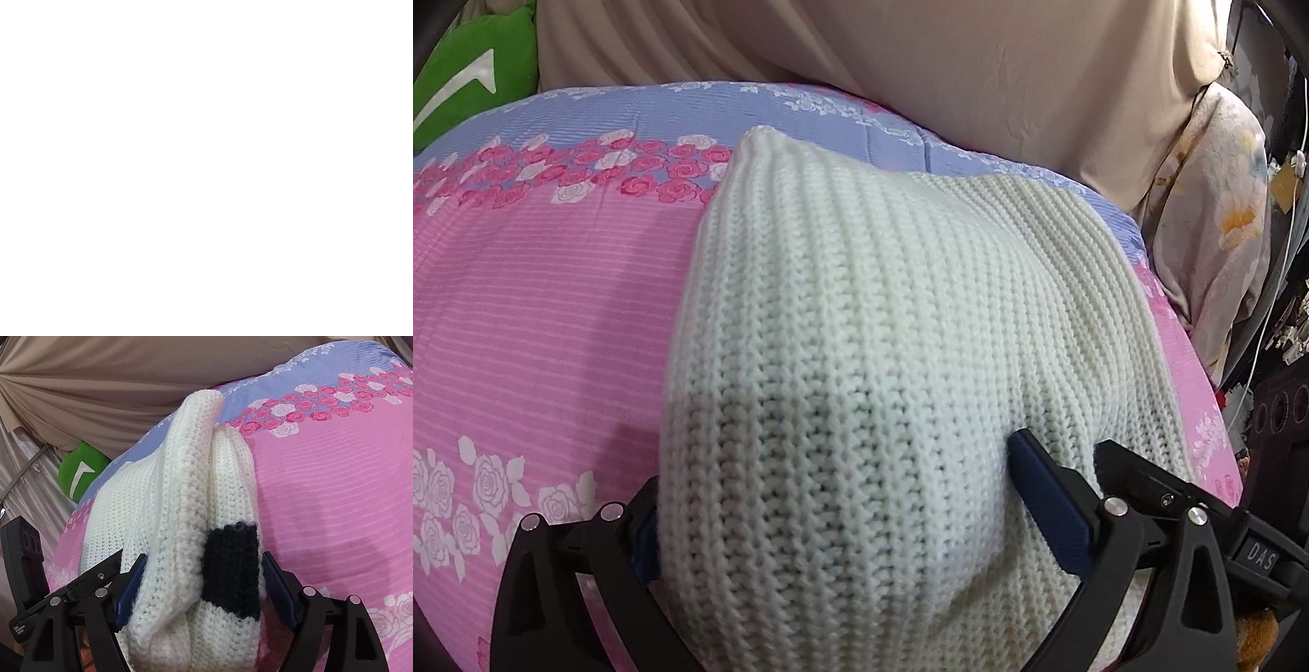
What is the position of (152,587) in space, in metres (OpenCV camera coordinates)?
(-0.026, 0.041, 0.077)

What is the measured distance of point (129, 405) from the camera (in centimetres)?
53.9

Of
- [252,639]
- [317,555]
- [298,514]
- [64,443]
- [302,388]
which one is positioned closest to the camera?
[252,639]

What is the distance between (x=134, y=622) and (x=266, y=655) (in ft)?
0.28

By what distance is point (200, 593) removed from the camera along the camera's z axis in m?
0.09

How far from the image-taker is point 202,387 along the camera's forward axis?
47.1 cm

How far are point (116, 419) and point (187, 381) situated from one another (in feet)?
1.12

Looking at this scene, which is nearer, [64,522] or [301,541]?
[301,541]

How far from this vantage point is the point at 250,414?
261 millimetres

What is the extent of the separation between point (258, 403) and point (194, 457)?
0.24 meters

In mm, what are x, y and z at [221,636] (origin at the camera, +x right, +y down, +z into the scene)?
(8, 70, 73)

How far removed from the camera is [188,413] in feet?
0.41

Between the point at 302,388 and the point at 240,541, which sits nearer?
the point at 240,541

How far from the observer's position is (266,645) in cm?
8.0

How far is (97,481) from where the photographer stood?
2.213ft

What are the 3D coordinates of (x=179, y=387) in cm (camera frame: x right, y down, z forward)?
(-8.3, -37.6, 46.7)

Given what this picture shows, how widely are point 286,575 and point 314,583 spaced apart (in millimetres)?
31

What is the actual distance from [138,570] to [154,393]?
58.5 centimetres

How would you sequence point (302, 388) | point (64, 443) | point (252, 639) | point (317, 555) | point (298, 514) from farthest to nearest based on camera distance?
point (64, 443) → point (302, 388) → point (298, 514) → point (317, 555) → point (252, 639)

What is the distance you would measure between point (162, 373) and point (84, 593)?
0.56 m

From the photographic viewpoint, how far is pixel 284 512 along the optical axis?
0.13 meters

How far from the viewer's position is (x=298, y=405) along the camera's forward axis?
0.681ft

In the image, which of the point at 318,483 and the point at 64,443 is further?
the point at 64,443
